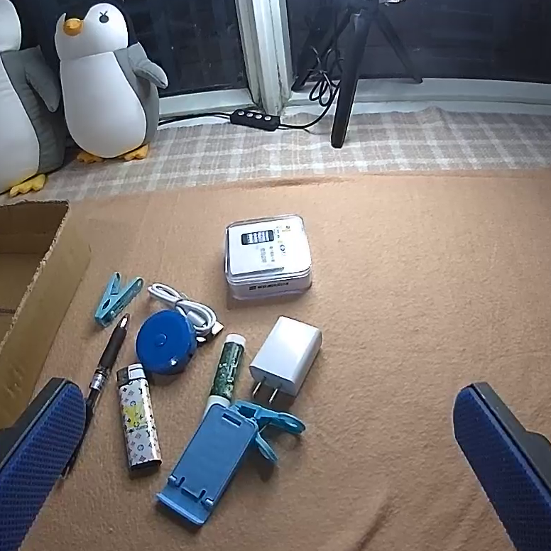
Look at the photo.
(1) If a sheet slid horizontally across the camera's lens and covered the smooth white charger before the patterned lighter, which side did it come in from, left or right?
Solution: right
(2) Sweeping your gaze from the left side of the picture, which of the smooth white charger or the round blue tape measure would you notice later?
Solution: the smooth white charger
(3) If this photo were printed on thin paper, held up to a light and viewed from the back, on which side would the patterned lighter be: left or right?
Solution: right
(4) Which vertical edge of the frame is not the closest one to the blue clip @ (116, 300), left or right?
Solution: right
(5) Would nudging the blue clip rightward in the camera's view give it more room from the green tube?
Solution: no
